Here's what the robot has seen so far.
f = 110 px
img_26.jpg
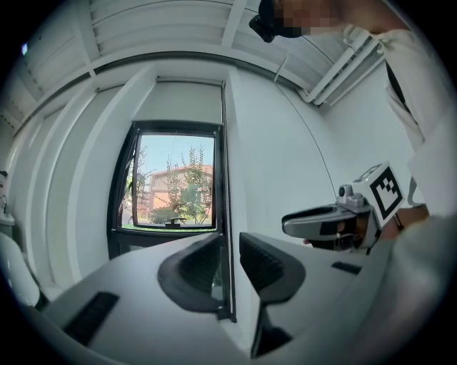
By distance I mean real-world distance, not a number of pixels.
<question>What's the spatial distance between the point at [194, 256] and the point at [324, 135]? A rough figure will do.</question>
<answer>59 in</answer>
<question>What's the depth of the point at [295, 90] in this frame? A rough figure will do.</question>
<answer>46 in</answer>
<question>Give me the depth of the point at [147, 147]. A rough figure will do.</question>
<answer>30 in</answer>
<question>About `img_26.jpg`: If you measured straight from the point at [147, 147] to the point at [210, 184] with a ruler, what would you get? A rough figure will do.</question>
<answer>25 in</answer>
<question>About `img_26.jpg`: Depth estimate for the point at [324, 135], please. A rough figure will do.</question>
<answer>36 in</answer>
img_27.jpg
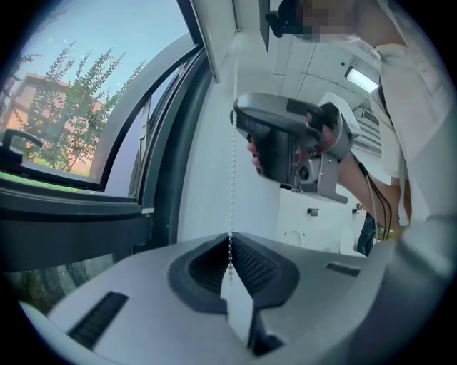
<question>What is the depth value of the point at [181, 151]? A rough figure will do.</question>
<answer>10 in</answer>
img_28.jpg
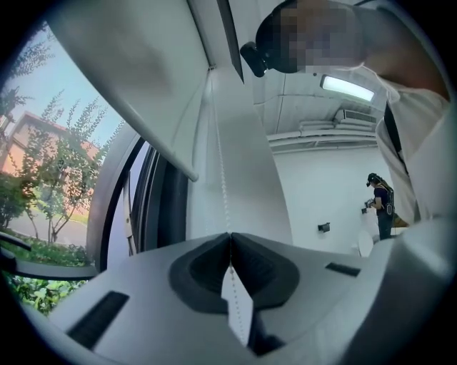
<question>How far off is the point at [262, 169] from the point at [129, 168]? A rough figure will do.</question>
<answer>16 in</answer>
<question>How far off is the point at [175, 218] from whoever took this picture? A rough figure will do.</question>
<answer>8 in</answer>
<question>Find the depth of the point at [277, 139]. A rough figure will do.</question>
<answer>68 in</answer>
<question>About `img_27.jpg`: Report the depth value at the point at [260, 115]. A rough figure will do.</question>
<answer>4 in</answer>
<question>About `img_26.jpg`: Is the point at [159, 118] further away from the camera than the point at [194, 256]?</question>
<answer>yes</answer>
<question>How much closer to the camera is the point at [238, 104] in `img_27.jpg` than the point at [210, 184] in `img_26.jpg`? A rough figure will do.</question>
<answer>31 in</answer>
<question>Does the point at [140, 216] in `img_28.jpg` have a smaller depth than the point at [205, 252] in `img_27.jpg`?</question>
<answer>no</answer>
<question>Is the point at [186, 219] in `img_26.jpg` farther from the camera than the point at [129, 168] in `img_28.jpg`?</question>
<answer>yes</answer>
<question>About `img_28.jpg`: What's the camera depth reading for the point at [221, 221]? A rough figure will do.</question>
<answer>9 in</answer>
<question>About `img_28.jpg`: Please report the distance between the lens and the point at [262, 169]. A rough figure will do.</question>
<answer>10 in</answer>
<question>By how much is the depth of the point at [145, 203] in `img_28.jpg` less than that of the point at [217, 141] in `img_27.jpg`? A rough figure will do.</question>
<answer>3 in</answer>
